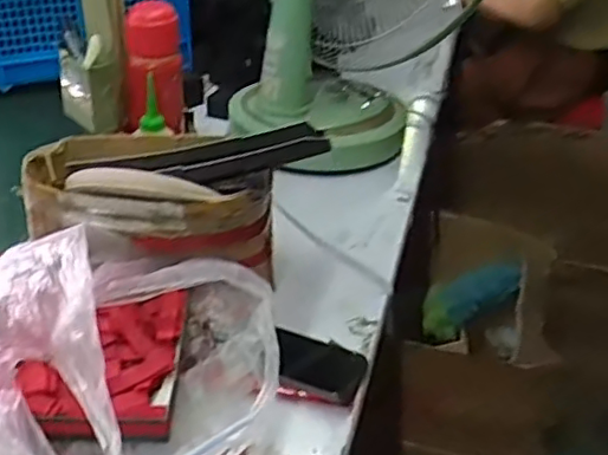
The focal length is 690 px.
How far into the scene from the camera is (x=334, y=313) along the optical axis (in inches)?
28.85

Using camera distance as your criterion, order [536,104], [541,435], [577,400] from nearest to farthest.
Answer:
[541,435] < [577,400] < [536,104]

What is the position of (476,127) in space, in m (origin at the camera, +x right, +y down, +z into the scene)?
(0.440, -0.259, 1.889)

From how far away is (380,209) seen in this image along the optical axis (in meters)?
0.93

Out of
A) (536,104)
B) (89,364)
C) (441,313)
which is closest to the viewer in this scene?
(89,364)

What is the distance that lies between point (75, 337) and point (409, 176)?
0.64 m

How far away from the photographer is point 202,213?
2.180ft

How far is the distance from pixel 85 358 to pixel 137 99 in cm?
50.6

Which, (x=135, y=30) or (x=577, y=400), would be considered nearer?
(x=135, y=30)

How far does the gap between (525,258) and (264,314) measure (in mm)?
658

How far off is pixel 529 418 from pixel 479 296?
0.26 m

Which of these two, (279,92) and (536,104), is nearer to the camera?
(279,92)

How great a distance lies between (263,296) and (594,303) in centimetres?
87.6

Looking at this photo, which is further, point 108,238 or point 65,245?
point 108,238

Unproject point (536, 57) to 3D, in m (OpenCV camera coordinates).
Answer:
(0.514, -0.381, 1.653)

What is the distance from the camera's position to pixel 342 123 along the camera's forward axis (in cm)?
106.2

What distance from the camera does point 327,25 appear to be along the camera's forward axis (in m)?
1.02

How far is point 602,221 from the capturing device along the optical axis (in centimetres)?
167.2

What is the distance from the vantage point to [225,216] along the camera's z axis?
66.5cm

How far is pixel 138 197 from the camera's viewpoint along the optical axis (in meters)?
0.65

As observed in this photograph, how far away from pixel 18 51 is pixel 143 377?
2.644 ft

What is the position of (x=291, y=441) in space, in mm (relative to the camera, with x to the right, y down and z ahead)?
(-12, 185, 591)

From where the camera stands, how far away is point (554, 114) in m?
1.79
